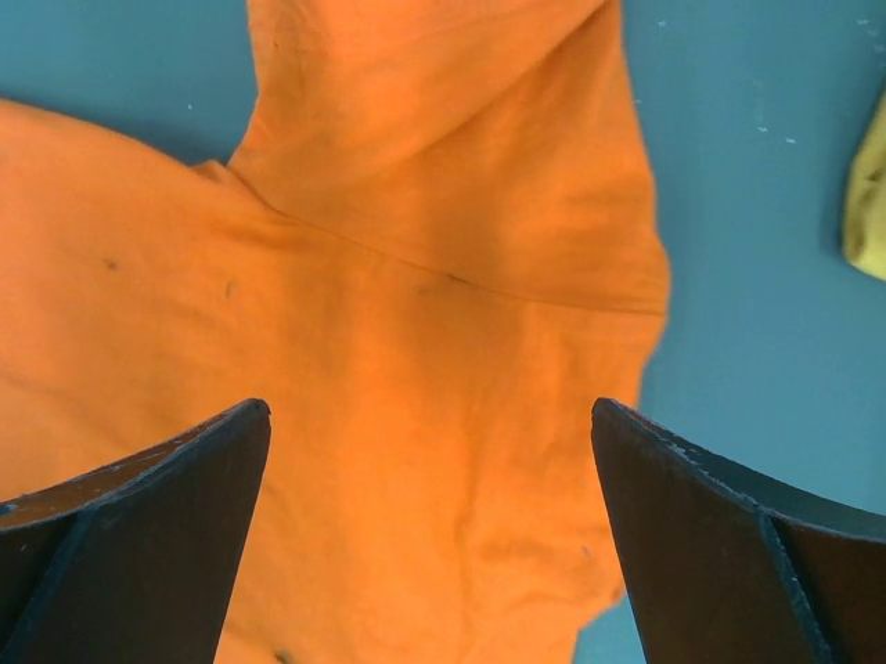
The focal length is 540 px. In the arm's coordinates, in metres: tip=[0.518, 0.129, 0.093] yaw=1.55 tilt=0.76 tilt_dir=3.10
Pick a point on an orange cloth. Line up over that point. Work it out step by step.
Orange cloth: at (420, 263)
Where the gripper would land: (427, 371)
Offset right in the image ≈ -0.003 m
Offset up in the image ≈ 0.041 m
Image right, in the arm's axes = (cos(yaw), sin(yaw)) = (cos(1.55), sin(1.55)) = (0.021, 1.000)
Image up, in the arm's axes = (-sin(yaw), cos(yaw)) = (-1.000, 0.021)
Move = offset right × image right + offset up × image up = -0.003 × (0.021, 1.000) + 0.041 × (-1.000, 0.021) = (-0.041, -0.002) m
Target = tip + move = (0.518, 0.129) + (-0.041, -0.002) = (0.477, 0.127) m
Length of the move = √((-0.041)² + (-0.002)²) = 0.041 m
Lined up to begin with (within 0.02 m)? 0.041 ≥ 0.02, so no
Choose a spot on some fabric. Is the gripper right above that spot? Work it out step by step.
Fabric: at (865, 197)
Where the gripper would land: (427, 371)
Offset right in the image ≈ 0.165 m
Offset up in the image ≈ 0.067 m
Image right, in the arm's axes = (cos(yaw), sin(yaw)) = (cos(1.55), sin(1.55)) = (0.021, 1.000)
Image up, in the arm's axes = (-sin(yaw), cos(yaw)) = (-1.000, 0.021)
Move = offset right × image right + offset up × image up = 0.165 × (0.021, 1.000) + 0.067 × (-1.000, 0.021) = (-0.064, 0.166) m
Target = tip + move = (0.518, 0.129) + (-0.064, 0.166) = (0.454, 0.295) m
Length of the move = √((-0.064)² + 0.166²) = 0.178 m
Lined up (within 0.02 m)? 0.178 ≥ 0.02, so no
